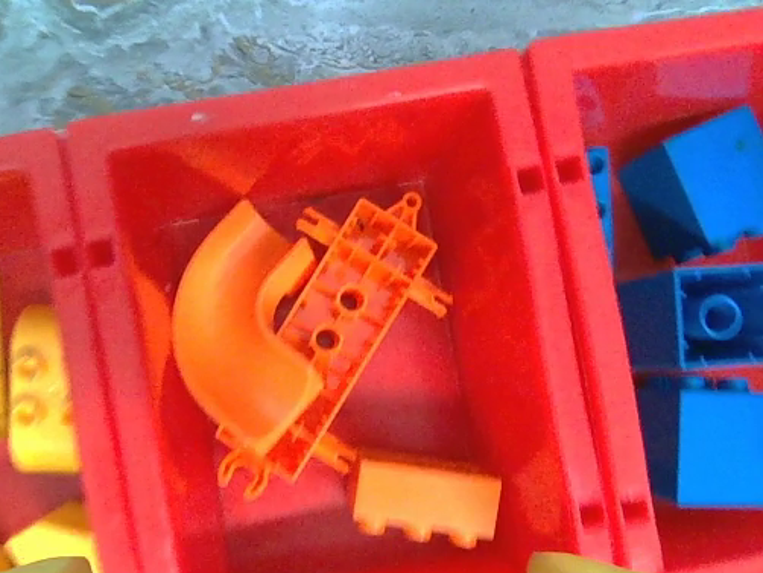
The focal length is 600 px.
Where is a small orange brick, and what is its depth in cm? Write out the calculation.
Location: (427, 497)
Edges: (355, 493), (495, 513)
Size in the image = √((495 - 355)² + (513 - 493)²) = 141 px
Actual size ≈ 4.7 cm
Depth = focal length · actual size / size in the image = 600 · 4.7 / 141 = 20.0 cm
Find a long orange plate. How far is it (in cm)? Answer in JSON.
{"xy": [353, 312], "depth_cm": 20.5}
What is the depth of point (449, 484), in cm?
19.7
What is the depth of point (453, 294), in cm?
21.6
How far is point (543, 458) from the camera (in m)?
0.164
